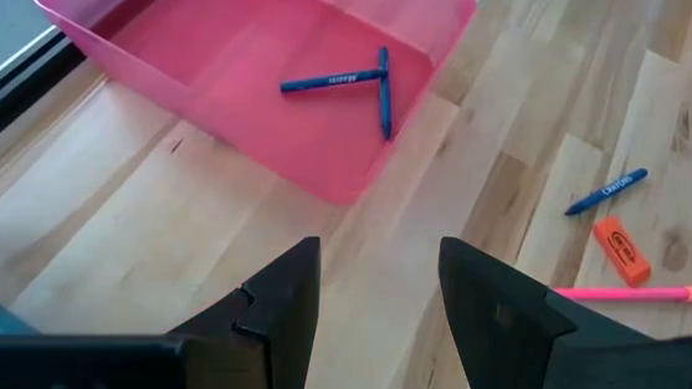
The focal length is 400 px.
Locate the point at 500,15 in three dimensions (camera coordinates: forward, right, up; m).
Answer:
(0.388, 0.151, 0.176)

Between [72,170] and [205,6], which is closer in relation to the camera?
[72,170]

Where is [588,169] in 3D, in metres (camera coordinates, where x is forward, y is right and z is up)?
(0.329, 0.201, 0.021)

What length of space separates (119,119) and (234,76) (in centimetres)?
9.2

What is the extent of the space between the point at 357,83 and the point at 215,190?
145mm

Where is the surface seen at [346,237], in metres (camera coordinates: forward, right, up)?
(0.286, 0.000, -0.031)

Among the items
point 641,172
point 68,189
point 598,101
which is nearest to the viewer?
point 68,189

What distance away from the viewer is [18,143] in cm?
28.6

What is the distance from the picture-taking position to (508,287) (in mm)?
76

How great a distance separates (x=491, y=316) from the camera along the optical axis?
0.254ft

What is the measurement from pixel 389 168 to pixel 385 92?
0.217 ft

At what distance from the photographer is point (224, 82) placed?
1.062ft

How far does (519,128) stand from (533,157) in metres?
0.028

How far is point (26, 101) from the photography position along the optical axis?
0.295 meters

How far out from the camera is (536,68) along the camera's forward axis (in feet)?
1.203

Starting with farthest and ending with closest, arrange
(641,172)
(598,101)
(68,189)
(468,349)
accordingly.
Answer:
(598,101), (641,172), (68,189), (468,349)

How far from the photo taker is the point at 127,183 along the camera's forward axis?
28.4cm

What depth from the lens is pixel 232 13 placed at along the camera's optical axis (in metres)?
0.352

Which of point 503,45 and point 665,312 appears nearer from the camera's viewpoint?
point 665,312

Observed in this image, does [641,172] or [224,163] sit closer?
[224,163]

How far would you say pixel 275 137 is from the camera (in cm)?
31.0

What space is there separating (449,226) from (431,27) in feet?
0.565

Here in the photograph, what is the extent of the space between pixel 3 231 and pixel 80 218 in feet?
0.151
